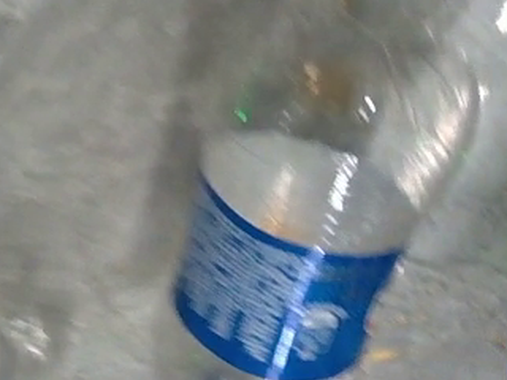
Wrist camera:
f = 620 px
Is the blue-labelled bottle seen at x=344, y=135 positioned to the left or right of the gripper in this frame? Answer: right
What is the depth gap between the gripper fingertips and the blue-labelled bottle seen at x=344, y=135, along the approach direction only? Use centimetres. Leave out the unit. Answer: 10.2
